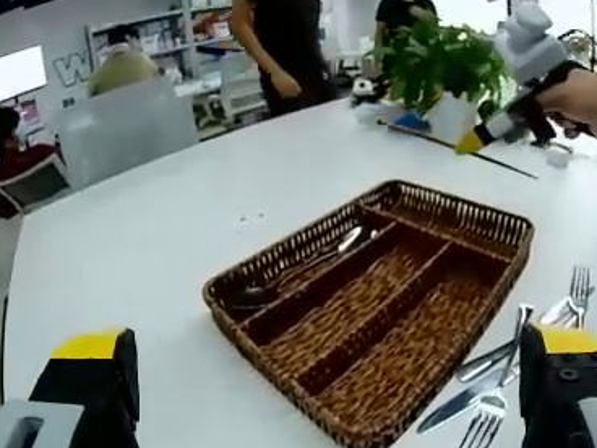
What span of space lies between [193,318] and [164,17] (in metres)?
5.388

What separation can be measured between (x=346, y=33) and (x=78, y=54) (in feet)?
15.670

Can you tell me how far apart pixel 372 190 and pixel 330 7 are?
245.87 inches

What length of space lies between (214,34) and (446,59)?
16.316 ft

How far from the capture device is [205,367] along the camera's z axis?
0.334 meters

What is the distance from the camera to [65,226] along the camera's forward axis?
2.251 feet

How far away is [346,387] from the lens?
292mm

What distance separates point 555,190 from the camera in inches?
20.19

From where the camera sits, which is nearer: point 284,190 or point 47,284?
point 47,284

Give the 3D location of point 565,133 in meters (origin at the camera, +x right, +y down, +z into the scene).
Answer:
(0.293, -0.091, 0.282)

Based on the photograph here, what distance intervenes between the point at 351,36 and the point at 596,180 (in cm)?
636.7

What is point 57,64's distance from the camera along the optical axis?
3669mm

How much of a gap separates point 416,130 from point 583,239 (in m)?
0.601

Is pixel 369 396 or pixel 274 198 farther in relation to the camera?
pixel 274 198

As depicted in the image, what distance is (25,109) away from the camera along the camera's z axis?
6.990 feet

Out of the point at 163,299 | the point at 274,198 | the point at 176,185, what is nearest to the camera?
the point at 163,299

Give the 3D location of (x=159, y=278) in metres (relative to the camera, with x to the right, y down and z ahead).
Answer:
(-0.207, 0.084, 0.479)

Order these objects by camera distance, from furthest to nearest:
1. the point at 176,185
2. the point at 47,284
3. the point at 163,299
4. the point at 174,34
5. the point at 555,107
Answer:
1. the point at 174,34
2. the point at 176,185
3. the point at 47,284
4. the point at 163,299
5. the point at 555,107

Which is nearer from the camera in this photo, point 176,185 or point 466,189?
point 466,189

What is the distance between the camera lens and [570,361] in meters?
0.065

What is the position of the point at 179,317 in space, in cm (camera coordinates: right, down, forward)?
(-15.1, 12.0, 40.6)

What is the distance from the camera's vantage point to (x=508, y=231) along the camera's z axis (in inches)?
15.76

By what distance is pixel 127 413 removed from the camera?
77mm
